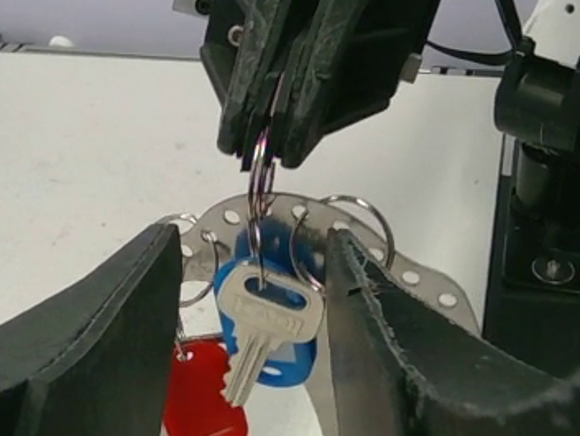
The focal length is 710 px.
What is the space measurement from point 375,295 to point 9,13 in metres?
1.06

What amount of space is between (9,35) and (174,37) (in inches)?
11.12

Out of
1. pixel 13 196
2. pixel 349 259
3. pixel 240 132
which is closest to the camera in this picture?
pixel 349 259

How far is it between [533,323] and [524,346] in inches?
0.89

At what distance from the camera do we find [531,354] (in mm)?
494

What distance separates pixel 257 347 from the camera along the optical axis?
0.547ft

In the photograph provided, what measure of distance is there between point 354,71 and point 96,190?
554 millimetres

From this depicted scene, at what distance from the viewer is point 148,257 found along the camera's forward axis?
0.393 ft

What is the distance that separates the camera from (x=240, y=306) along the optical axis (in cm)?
16.3

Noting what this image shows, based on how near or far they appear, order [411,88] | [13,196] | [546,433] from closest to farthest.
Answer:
[546,433] < [13,196] < [411,88]

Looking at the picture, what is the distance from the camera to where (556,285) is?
1.748 feet

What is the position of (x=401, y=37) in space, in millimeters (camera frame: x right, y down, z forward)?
(31, -50, 195)

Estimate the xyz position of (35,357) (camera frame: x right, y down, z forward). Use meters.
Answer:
(-0.028, 0.015, 0.080)

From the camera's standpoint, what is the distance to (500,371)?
7.6cm

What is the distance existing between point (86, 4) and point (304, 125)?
0.91m

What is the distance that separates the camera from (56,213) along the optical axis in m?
0.67

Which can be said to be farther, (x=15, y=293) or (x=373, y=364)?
(x=15, y=293)

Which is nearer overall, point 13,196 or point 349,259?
point 349,259

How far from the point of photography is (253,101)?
0.15 meters

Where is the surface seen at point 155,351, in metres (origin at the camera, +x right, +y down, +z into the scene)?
(-0.022, 0.021, 0.117)

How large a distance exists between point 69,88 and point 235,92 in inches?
30.23

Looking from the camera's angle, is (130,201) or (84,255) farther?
(130,201)

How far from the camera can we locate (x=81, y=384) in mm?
76
